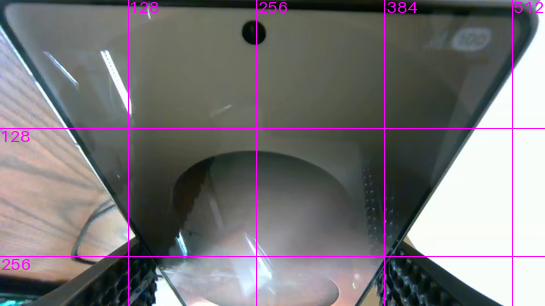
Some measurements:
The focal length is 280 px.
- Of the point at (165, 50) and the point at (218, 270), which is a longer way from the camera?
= point at (218, 270)
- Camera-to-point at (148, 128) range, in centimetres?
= 6.9
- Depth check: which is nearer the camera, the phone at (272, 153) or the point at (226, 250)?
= phone at (272, 153)
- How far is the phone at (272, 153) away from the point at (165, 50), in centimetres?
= 3.4
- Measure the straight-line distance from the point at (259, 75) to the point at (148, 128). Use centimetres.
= 3.1
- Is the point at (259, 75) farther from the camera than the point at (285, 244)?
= no
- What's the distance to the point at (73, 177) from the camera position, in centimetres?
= 26.9
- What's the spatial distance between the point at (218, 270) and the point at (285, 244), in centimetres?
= 2.7
